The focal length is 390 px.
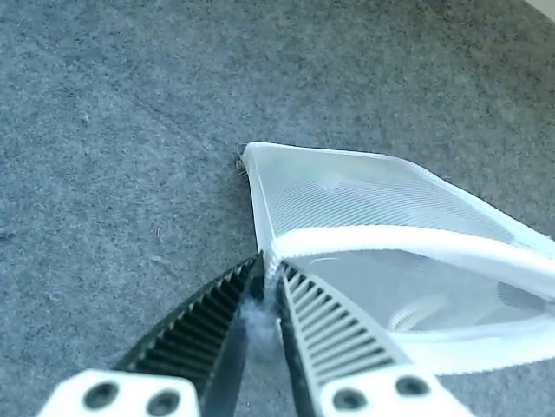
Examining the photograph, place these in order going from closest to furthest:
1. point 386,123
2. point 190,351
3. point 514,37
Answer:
point 190,351 → point 386,123 → point 514,37

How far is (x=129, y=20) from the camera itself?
0.299m

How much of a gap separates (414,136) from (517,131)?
96mm

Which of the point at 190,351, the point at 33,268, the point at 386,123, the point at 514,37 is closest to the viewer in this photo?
the point at 190,351

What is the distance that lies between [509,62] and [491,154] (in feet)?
0.289

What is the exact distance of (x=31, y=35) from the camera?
0.287 m

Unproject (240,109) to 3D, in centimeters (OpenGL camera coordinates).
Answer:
(-2.8, 7.5, -30.4)

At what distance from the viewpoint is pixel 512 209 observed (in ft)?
1.083

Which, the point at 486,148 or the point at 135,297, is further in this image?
the point at 486,148

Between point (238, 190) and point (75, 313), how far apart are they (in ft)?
0.460

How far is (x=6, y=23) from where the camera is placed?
28.5 centimetres

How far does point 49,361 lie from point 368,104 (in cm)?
29.9

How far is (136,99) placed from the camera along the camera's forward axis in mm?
292

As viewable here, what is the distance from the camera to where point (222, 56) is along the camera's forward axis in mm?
307

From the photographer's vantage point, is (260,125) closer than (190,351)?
No

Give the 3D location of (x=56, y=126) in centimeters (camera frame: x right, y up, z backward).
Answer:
(-15.7, 5.8, -28.1)

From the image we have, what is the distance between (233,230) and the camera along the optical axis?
0.955 feet

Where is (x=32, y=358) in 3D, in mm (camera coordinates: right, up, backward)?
(-162, -100, -260)

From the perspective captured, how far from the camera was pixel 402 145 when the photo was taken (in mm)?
321

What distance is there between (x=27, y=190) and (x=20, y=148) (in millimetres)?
30

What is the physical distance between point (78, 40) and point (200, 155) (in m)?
0.124

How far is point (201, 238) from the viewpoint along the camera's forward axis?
0.941 feet
